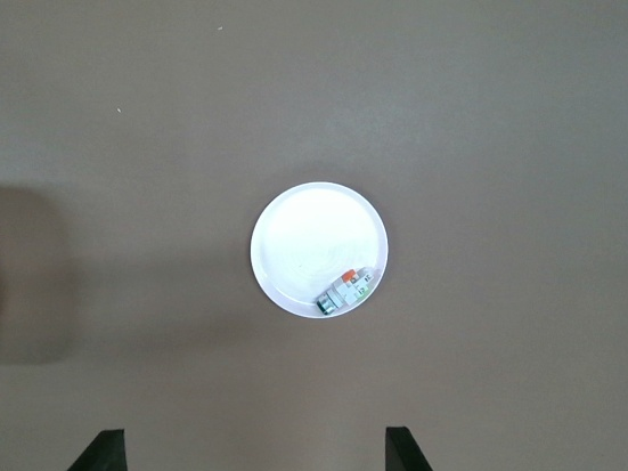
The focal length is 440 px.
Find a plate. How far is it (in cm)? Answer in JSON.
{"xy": [319, 230], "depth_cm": 60.3}
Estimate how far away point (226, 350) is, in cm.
64.0
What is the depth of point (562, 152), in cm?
58.2
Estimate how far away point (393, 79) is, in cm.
56.6
